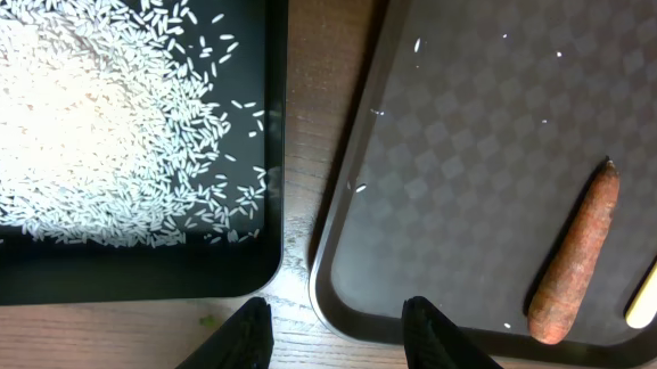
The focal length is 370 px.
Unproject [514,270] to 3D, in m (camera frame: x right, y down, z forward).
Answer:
(0.131, 0.061, 0.258)

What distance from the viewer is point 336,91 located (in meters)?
0.20

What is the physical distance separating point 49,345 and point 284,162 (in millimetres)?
188

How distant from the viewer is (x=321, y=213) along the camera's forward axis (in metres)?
0.23

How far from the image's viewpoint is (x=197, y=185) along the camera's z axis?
8.13 inches

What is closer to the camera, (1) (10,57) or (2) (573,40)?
(1) (10,57)

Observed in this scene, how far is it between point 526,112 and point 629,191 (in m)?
0.10

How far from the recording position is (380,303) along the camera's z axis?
0.25 m

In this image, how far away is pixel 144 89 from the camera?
0.19 m

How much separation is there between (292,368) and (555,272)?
0.636 ft

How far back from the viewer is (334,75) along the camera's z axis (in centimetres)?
20.1

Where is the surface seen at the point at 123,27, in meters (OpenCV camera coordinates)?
(-0.098, -0.075, 0.177)

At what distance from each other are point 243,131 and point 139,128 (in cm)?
5.3

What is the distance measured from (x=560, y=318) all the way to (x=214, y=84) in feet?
0.86

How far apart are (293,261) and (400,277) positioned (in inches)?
2.85

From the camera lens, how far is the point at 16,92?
0.589ft

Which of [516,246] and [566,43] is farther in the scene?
[516,246]

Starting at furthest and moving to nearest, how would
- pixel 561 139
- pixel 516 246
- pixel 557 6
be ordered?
1. pixel 516 246
2. pixel 561 139
3. pixel 557 6

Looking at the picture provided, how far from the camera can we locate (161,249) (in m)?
0.21

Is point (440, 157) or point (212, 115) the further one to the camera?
point (440, 157)

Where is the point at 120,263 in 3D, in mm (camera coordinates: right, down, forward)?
(-116, 44, 206)

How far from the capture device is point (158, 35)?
0.18m

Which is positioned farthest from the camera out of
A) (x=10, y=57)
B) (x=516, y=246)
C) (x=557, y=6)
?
(x=516, y=246)
